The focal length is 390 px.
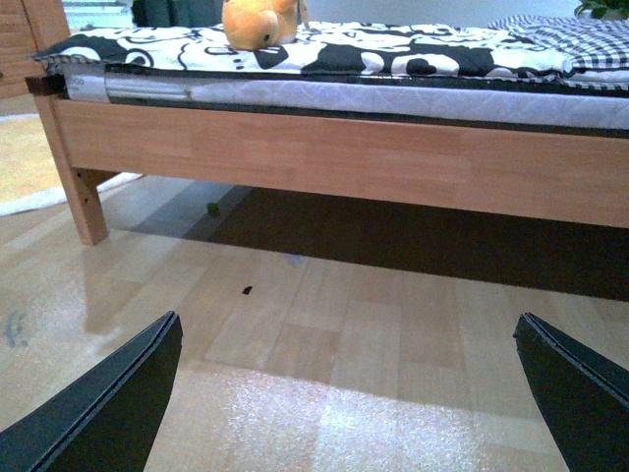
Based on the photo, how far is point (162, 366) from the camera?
0.292 feet

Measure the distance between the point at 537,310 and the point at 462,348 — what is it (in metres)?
0.235

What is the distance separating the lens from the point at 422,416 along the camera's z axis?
66.7 centimetres

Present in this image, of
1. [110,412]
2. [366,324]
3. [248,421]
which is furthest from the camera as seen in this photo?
[366,324]

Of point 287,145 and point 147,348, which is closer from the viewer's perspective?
point 147,348

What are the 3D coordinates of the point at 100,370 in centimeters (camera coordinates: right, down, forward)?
(-4.2, 2.6, 7.7)

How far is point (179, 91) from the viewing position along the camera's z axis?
0.859m

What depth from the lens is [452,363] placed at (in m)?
0.778

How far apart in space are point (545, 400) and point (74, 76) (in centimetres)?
109.0

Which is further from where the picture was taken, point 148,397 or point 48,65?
point 48,65

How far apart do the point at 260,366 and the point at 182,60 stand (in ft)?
2.157

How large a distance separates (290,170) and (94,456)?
32.40 inches

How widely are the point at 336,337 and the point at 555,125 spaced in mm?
598

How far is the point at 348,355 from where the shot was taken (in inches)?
31.37

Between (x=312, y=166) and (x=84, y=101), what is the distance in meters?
0.563

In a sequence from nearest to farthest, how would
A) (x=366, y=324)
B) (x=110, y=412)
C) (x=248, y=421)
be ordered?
(x=110, y=412) < (x=248, y=421) < (x=366, y=324)

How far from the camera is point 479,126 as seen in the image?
0.754 meters

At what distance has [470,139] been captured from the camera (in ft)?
2.478

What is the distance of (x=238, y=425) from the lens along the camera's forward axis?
651 mm

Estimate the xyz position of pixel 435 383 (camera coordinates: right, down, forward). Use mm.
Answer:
(228, 270, 733)

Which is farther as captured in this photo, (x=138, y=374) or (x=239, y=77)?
(x=239, y=77)

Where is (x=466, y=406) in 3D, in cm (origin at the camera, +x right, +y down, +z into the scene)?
(26.8, 29.4, 68.7)

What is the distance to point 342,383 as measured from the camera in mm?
738
